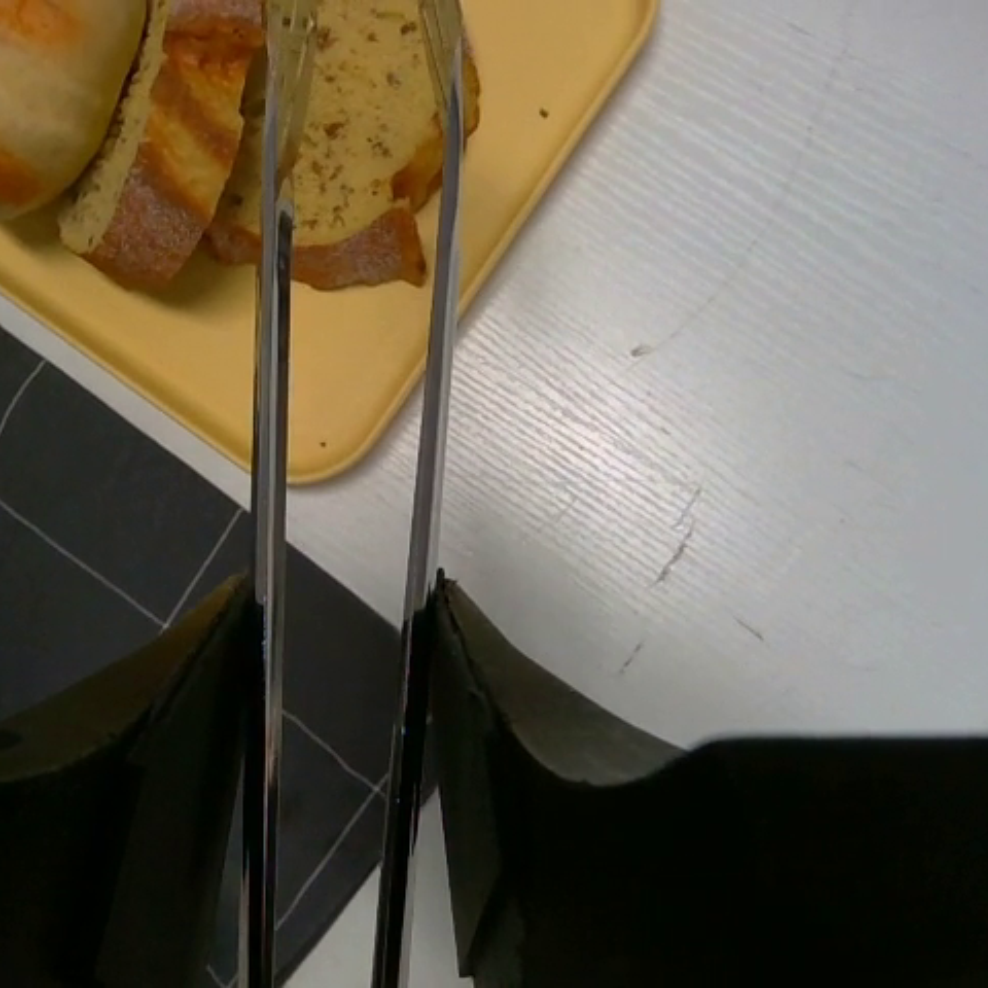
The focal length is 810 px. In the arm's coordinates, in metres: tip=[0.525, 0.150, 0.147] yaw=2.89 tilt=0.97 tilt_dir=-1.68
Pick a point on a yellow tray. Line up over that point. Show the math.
Yellow tray: pixel (552, 56)
Spot straight below the gripper: (432, 580)
Offset right in the picture ~ 0.041 m
Offset up in the picture ~ 0.175 m
Picture right, in the arm's axes = (cos(yaw), sin(yaw)) = (cos(2.89), sin(2.89)) = (-0.969, 0.249)
Picture up, in the arm's axes = (-sin(yaw), cos(yaw)) = (-0.249, -0.969)
Move = offset right * picture right + offset up * picture up = 0.041 * (-0.969, 0.249) + 0.175 * (-0.249, -0.969) = (-0.083, -0.159) m
Target = tip + move = (0.525, 0.150) + (-0.083, -0.159) = (0.442, -0.009) m
Distance to move = sqrt((-0.083)**2 + (-0.159)**2) = 0.179 m
Lined up to begin with (within 0.02 m)? 0.179 >= 0.02, so no
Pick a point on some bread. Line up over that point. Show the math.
Bread: pixel (9, 83)
Spot straight below the gripper: (432, 580)
Offset right in the picture ~ -0.117 m
Offset up in the picture ~ 0.145 m
Picture right, in the arm's axes = (cos(yaw), sin(yaw)) = (cos(2.89), sin(2.89)) = (-0.969, 0.249)
Picture up, in the arm's axes = (-sin(yaw), cos(yaw)) = (-0.249, -0.969)
Move = offset right * picture right + offset up * picture up = -0.117 * (-0.969, 0.249) + 0.145 * (-0.249, -0.969) = (0.077, -0.170) m
Target = tip + move = (0.525, 0.150) + (0.077, -0.170) = (0.602, -0.020) m
Distance to move = sqrt(0.077**2 + (-0.170)**2) = 0.187 m
Lined up to begin with (within 0.02 m)? 0.187 >= 0.02, so no
